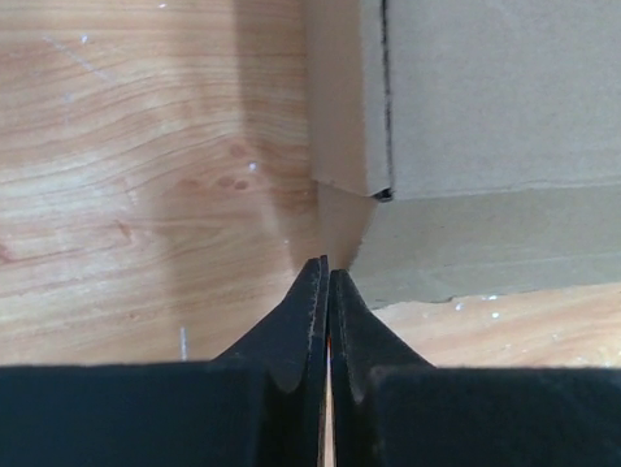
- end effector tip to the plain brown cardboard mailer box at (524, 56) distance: 0.08 metres
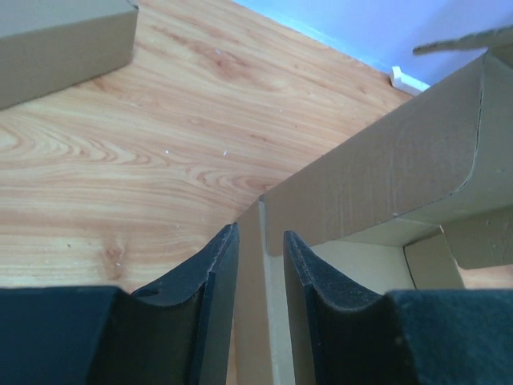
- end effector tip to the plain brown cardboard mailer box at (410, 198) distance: 0.07 metres
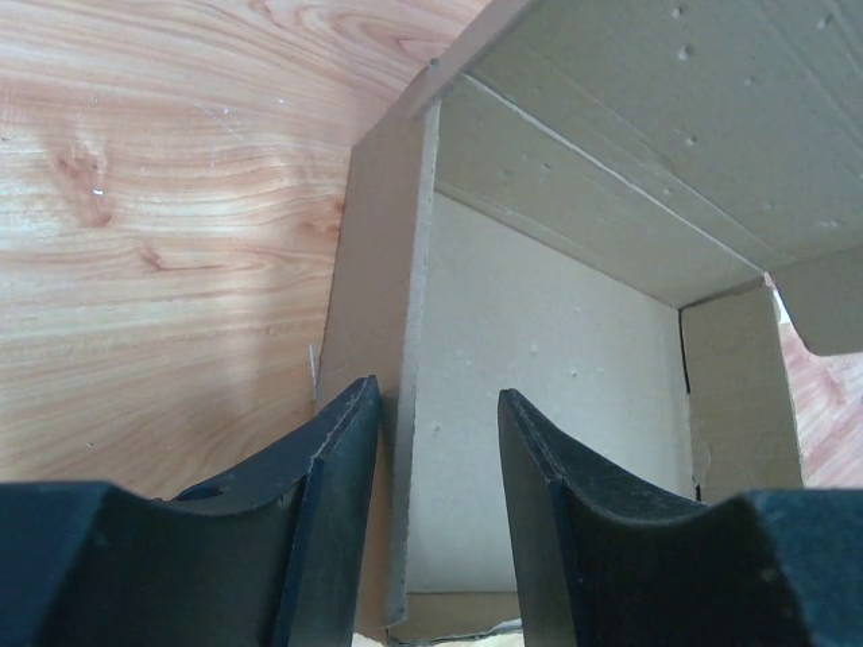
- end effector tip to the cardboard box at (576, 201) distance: 0.15 metres
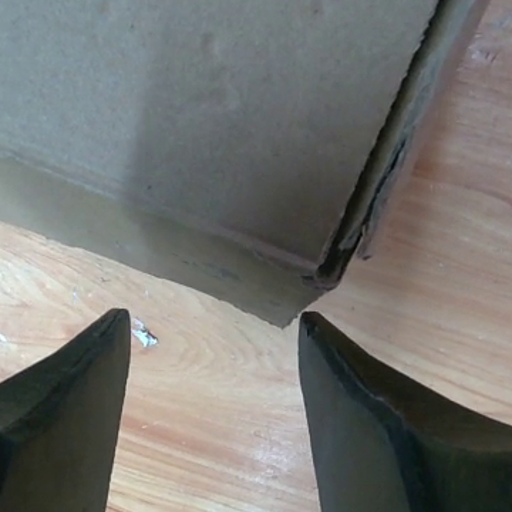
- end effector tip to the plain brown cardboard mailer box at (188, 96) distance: 0.08 metres
